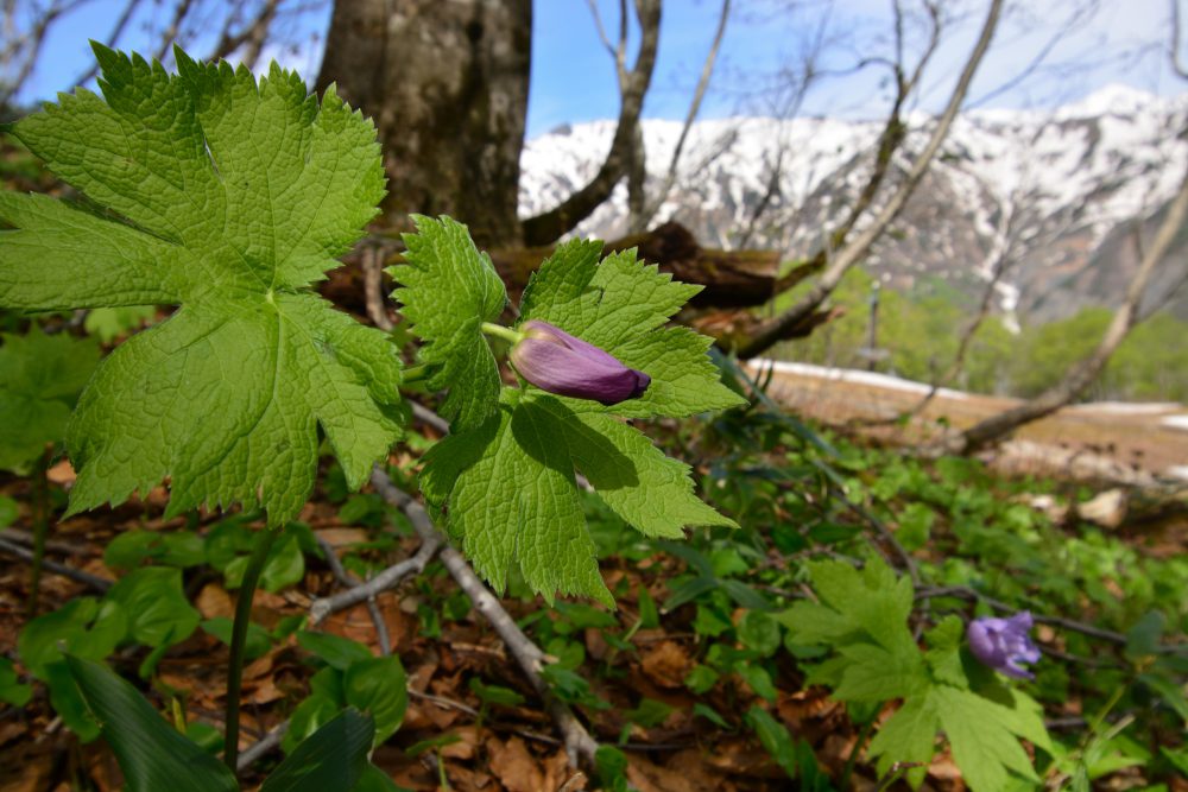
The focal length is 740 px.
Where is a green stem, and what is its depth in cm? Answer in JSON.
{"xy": [242, 642], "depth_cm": 31.0}
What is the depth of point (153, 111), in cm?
25.4
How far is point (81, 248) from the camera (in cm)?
24.3
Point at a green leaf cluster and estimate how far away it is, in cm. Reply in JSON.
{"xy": [542, 428], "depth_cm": 28.2}
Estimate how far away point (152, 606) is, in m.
0.44
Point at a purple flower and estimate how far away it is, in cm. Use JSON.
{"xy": [573, 366], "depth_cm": 25.2}
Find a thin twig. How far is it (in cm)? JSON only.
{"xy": [495, 619], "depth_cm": 47.4}
